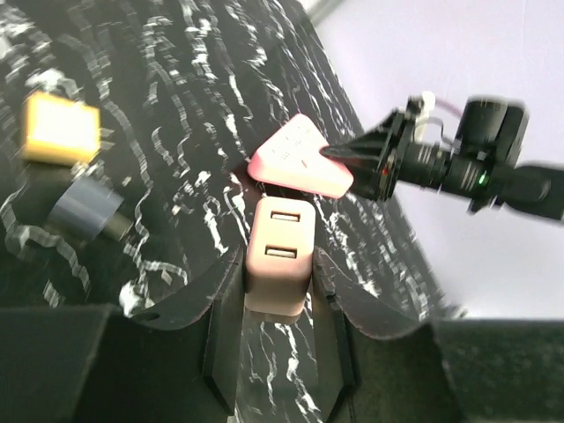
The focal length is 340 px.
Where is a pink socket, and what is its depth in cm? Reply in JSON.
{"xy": [283, 233], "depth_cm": 13.9}
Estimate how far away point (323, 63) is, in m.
0.716
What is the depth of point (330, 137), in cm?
60.0
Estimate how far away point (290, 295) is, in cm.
14.0
